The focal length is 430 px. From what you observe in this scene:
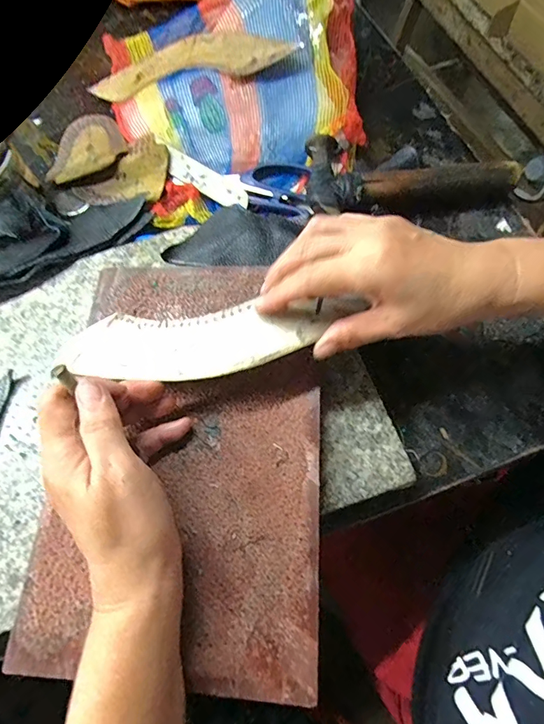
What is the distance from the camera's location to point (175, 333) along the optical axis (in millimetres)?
294

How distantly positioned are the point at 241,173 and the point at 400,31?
127.2 cm

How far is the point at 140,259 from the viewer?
0.379 metres

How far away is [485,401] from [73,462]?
11.13 inches

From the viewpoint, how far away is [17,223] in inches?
15.96

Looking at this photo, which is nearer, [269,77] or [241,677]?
[241,677]

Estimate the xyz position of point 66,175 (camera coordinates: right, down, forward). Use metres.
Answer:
(-0.207, -0.189, 0.431)

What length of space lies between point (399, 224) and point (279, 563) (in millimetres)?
218

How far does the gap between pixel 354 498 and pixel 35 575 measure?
0.207 metres

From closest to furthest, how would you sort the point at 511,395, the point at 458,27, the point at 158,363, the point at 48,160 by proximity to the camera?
the point at 158,363 → the point at 511,395 → the point at 48,160 → the point at 458,27

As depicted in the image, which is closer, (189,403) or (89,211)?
(189,403)

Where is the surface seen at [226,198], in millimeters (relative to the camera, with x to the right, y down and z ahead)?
(-43, -155, 403)

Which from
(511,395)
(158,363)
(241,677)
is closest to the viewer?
(241,677)

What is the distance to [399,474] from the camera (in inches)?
11.44

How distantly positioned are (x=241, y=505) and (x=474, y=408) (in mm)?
188

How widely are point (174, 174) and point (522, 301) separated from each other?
33.0cm

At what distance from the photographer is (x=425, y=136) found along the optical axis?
0.434 metres

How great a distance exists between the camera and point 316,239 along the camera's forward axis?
0.867ft

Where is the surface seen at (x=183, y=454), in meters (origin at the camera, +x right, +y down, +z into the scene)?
(-0.059, 0.062, 0.286)

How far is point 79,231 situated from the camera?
40.6 centimetres

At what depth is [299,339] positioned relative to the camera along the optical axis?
27.8 centimetres

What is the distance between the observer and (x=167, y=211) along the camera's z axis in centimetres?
40.8
